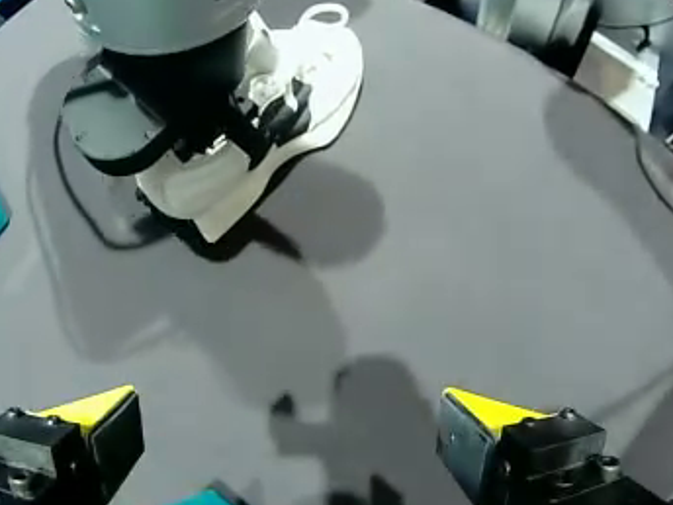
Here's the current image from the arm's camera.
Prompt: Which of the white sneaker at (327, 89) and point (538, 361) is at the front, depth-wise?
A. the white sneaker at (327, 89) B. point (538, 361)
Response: B. point (538, 361)

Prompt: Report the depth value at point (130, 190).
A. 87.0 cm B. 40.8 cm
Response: B. 40.8 cm

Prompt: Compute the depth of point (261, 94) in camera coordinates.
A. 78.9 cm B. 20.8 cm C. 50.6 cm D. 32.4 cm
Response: D. 32.4 cm

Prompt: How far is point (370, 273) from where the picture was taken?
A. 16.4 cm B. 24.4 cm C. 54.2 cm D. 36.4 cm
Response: D. 36.4 cm

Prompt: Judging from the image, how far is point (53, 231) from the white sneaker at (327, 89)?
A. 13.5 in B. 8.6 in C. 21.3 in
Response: A. 13.5 in

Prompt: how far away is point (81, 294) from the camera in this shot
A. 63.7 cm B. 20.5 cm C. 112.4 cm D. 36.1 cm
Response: D. 36.1 cm

